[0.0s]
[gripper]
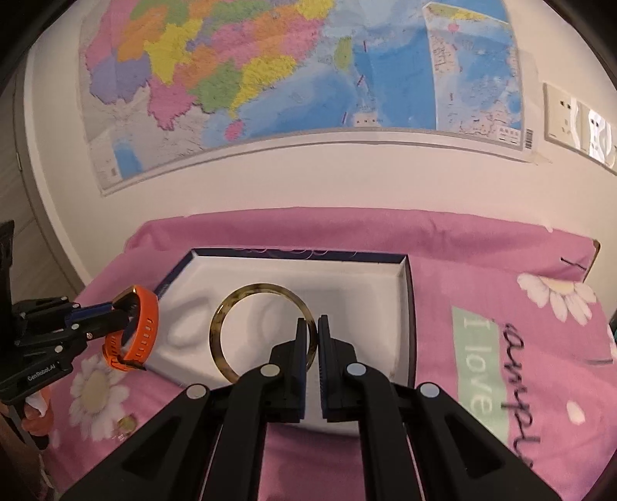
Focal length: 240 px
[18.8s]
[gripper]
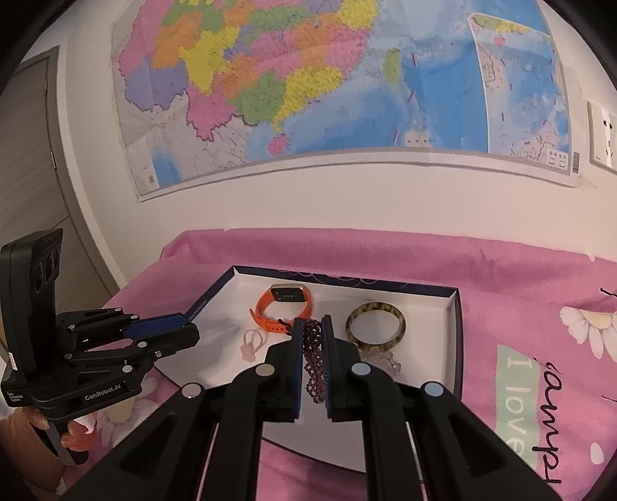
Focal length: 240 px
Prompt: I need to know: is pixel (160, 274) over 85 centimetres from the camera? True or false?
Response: false

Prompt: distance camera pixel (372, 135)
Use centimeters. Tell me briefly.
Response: Approximately 24.7 centimetres.

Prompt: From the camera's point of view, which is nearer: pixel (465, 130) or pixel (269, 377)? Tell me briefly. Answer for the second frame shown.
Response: Pixel (269, 377) is in front.

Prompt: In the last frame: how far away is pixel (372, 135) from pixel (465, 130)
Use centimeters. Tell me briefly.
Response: That's roughly 11.5 centimetres.

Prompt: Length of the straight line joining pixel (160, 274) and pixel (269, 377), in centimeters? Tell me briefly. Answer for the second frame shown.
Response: roughly 47.1 centimetres

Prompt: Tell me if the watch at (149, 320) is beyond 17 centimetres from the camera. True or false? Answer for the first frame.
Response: false

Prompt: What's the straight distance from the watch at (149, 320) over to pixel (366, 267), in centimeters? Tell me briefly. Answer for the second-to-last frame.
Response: Just about 22.1 centimetres.

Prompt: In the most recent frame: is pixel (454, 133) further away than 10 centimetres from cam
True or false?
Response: true

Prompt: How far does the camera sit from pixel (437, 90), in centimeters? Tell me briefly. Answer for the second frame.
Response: About 18.0 centimetres from the camera.

